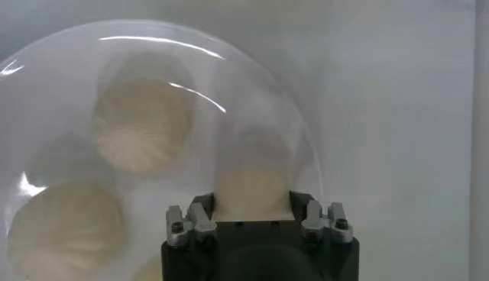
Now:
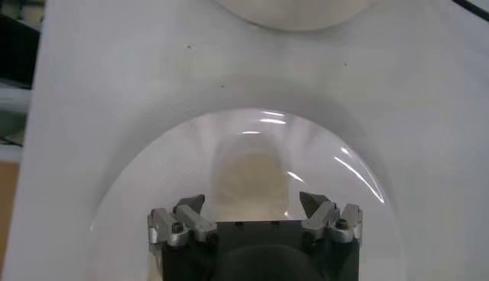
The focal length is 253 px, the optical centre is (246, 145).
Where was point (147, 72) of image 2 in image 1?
out of view
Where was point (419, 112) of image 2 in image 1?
[353, 29]
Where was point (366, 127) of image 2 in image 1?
[290, 46]
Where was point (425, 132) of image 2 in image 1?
[360, 52]
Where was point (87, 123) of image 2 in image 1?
out of view
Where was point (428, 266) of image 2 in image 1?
[355, 199]
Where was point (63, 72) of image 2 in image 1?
out of view
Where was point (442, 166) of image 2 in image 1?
[377, 91]
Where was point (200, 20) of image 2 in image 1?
out of view
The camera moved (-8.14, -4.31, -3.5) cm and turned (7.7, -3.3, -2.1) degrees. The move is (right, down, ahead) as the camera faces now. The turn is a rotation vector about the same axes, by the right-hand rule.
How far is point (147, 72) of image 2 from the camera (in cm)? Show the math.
Match in image 1: out of view, so can't triangulate
Depth by eye ≈ 28.5 cm
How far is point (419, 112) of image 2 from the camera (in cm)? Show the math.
Match in image 1: (353, 29)
Lens distortion: small
Without the rotation = (353, 29) rotated by (-7.7, 3.3, 2.1) degrees = (368, 70)
Shift in x = 368 − 419 = -51 px
Pixels from centre = 368 − 246 = 122 px
Depth = (focal length × move right − pixels from centre × move ahead) ÷ shift = (253 × (-8.14) − 122 × (-3.5)) ÷ (-51) = (-2059.42 − (-427)) ÷ (-51) = -1632.42 ÷ (-51) = 32.0 cm
